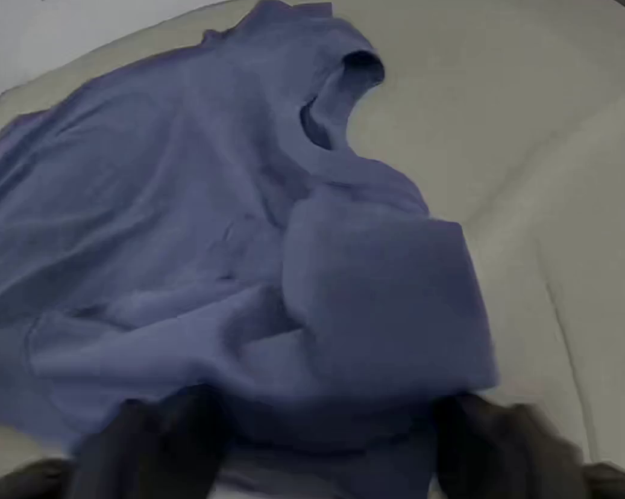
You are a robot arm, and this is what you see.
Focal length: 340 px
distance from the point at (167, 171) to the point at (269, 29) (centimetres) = 25.6
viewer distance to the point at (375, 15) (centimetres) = 40.4
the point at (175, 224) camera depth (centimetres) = 20.5
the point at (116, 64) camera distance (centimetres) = 52.9
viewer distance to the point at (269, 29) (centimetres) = 36.4
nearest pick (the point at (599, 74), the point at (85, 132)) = point at (599, 74)
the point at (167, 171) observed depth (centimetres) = 23.3
